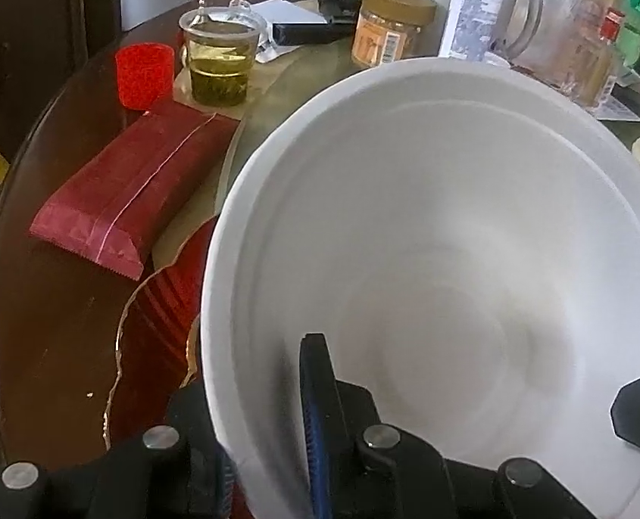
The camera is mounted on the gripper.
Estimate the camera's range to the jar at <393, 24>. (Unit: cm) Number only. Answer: 38.0
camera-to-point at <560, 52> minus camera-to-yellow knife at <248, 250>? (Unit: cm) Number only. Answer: No yellow knife in view
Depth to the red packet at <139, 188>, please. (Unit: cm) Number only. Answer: 28.3
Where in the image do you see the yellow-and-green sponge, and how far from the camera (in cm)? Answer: No yellow-and-green sponge in view
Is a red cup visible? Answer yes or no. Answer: Yes
